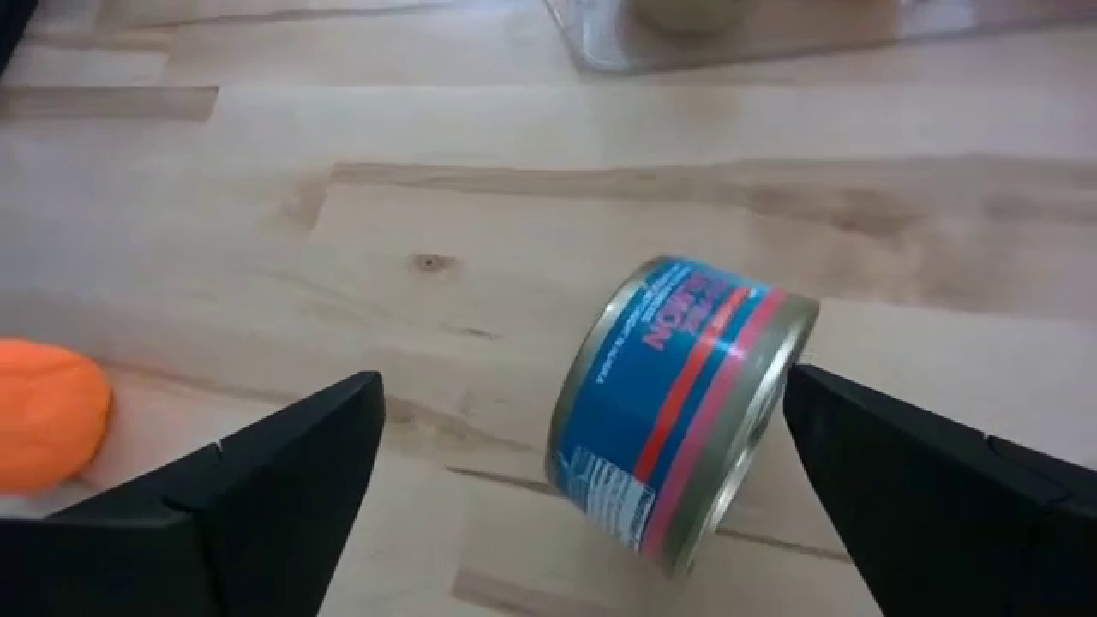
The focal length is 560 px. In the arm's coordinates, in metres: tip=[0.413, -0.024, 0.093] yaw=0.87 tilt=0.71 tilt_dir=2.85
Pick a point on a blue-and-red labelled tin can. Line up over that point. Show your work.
Blue-and-red labelled tin can: at (677, 412)
Where the gripper would land: (622, 408)
Offset right in the image ~ 0.012 m
Offset up in the image ~ -0.002 m
Image right, in the arm's axes = (cos(yaw), sin(yaw)) = (cos(0.87), sin(0.87)) = (0.645, 0.764)
Image up, in the arm's axes = (-sin(yaw), cos(yaw)) = (-0.764, 0.645)
Move = offset right * image right + offset up * image up = 0.012 * (0.645, 0.764) + (-0.002) * (-0.764, 0.645) = (0.009, 0.008) m
New position = tip + move = (0.413, -0.024) + (0.009, 0.008) = (0.422, -0.016) m
Length of the move = sqrt(0.009**2 + 0.008**2) = 0.012 m
Lined up before moving (within 0.02 m)? 0.012 < 0.02, so yes
